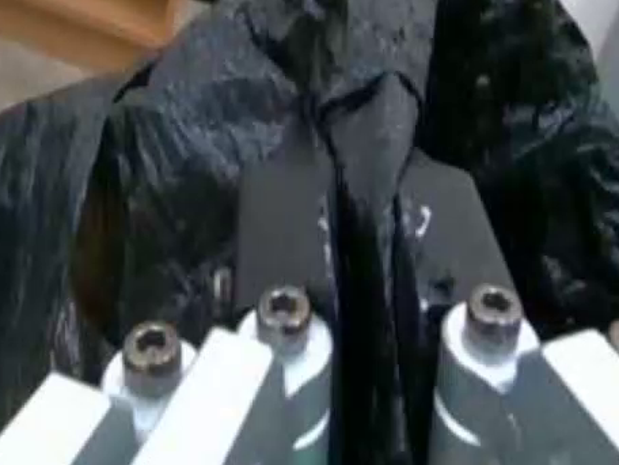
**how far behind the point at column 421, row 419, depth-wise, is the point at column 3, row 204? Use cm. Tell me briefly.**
5.4 cm behind.

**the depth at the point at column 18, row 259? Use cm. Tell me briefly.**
Estimated at 14.8 cm.

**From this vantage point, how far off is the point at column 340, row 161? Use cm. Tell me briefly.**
The camera is 12.1 cm from the point at column 340, row 161.

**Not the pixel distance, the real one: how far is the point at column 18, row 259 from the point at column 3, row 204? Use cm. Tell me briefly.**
They're about 1.3 cm apart.

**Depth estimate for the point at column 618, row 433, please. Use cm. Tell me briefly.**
7.0 cm.

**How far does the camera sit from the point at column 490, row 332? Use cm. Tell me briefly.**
Somewhere near 8.9 cm.

